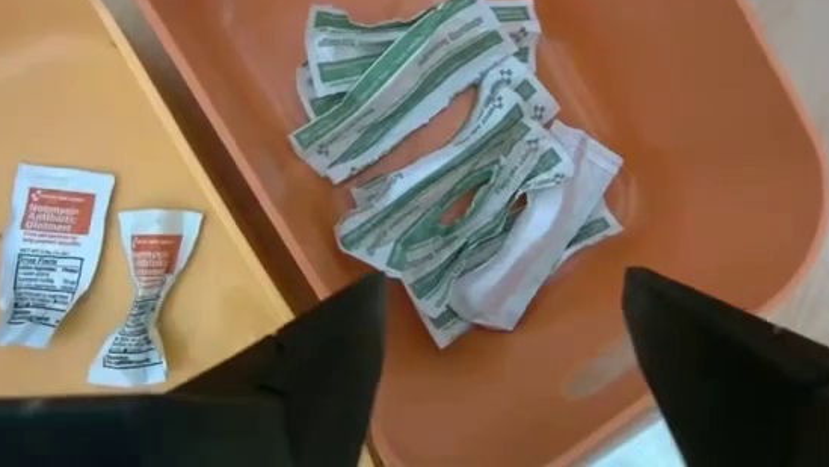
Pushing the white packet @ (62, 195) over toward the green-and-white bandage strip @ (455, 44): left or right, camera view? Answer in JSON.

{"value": "right"}

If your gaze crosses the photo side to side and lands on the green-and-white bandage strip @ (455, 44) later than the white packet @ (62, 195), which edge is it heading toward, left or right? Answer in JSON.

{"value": "right"}

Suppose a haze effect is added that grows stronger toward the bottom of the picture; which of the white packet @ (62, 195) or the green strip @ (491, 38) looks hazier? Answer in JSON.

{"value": "the white packet"}

